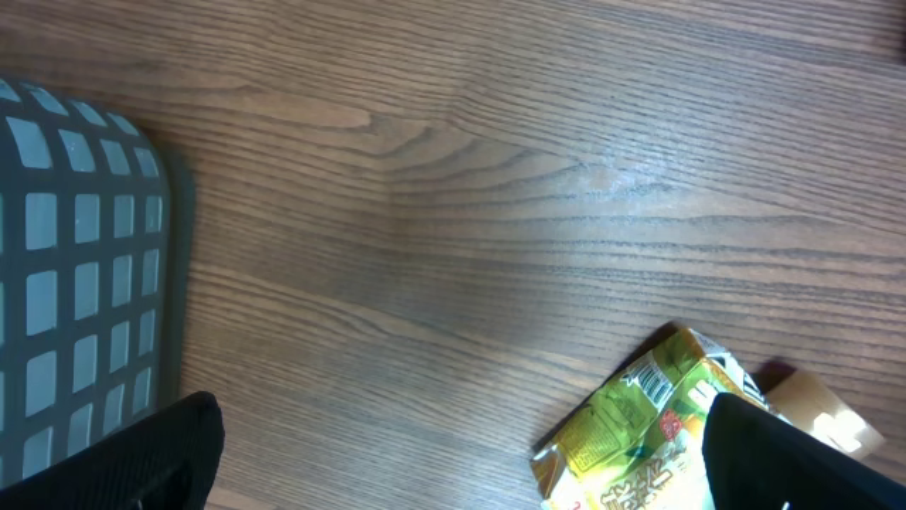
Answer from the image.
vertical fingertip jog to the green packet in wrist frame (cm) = down: 14.4
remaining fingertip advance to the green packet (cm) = 10.9
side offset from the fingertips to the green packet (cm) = right: 9.2
